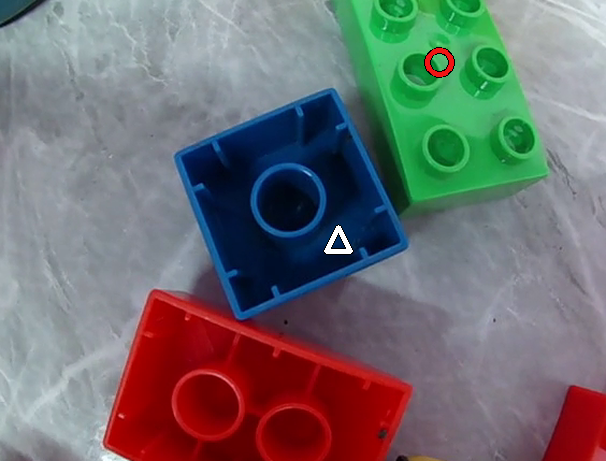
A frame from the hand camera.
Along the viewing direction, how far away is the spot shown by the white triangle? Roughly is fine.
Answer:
8 centimeters
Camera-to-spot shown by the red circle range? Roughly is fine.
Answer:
8 centimeters
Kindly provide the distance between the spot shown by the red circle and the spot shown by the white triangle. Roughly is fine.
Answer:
4 centimeters
